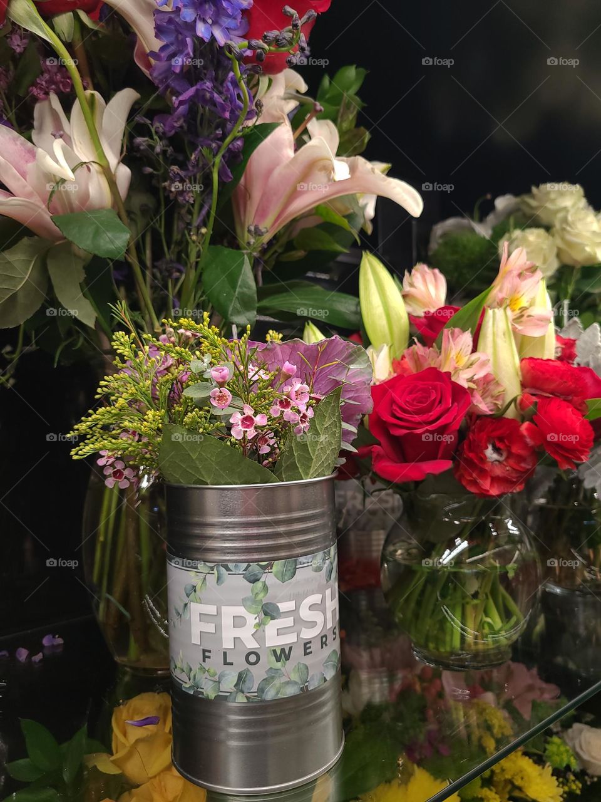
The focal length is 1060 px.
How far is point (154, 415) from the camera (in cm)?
64.9
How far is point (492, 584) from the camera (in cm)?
77.9
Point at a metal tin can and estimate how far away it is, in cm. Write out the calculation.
Pixel: (253, 633)
Endpoints: (253, 484), (255, 792)
Size in pixels = √((255 - 253)² + (792 - 484)²) = 308 px
Actual size ≈ 18.4 cm
Distance = focal length · actual size / size in pixels = 1060 · 18.4 / 308 = 63.3 cm
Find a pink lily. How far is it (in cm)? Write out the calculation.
Pixel: (305, 180)
Endpoints: (236, 187), (411, 187)
Size in pixels = 411 - 236 = 175 px
Actual size ≈ 13.1 cm
Distance = focal length · actual size / size in pixels = 1060 · 13.1 / 175 = 79.3 cm
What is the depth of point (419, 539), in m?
0.796
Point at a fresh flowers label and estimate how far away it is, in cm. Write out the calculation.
Pixel: (254, 626)
Endpoints: (169, 635), (337, 618)
Size in pixels = √((337 - 169)² + (635 - 618)²) = 169 px
Actual size ≈ 10.1 cm
Distance = focal length · actual size / size in pixels = 1060 · 10.1 / 169 = 63.3 cm
